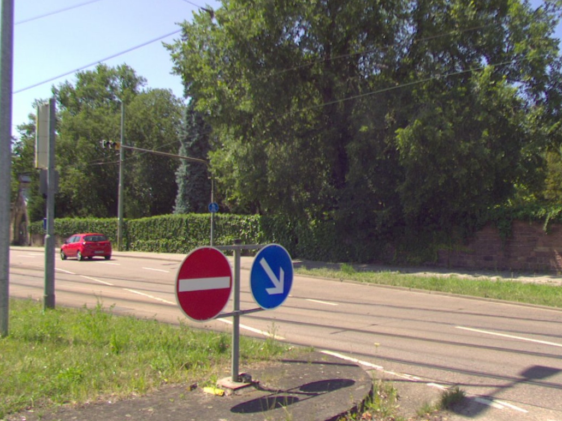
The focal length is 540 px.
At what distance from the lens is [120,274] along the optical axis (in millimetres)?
22694

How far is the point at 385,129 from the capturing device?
2221 centimetres

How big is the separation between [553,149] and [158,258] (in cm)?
2206

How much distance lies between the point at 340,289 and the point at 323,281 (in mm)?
2517

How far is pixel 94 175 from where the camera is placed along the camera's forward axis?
50.7 metres

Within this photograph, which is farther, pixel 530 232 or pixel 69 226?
pixel 69 226

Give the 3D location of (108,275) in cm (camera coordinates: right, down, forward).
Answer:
(-668, 248, 2193)

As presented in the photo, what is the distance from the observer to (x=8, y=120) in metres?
6.62

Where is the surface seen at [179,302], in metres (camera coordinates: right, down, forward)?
(-2.33, 2.08, 12.90)

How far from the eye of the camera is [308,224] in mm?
24793

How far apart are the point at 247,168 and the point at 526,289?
1485cm

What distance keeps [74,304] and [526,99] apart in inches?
709

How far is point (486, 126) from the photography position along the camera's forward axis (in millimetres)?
19992

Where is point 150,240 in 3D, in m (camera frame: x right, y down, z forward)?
(-8.77, 2.03, 37.96)

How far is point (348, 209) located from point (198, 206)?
54.2ft

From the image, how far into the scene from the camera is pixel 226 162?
2745 cm

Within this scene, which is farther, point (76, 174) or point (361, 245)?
point (76, 174)

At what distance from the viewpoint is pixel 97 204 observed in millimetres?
49988

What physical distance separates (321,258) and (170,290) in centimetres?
1147

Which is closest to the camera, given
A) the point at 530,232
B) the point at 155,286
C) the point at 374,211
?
the point at 155,286

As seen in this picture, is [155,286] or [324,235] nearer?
[155,286]

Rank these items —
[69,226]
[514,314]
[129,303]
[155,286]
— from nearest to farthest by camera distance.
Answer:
[514,314]
[129,303]
[155,286]
[69,226]

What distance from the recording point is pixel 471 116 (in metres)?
20.4
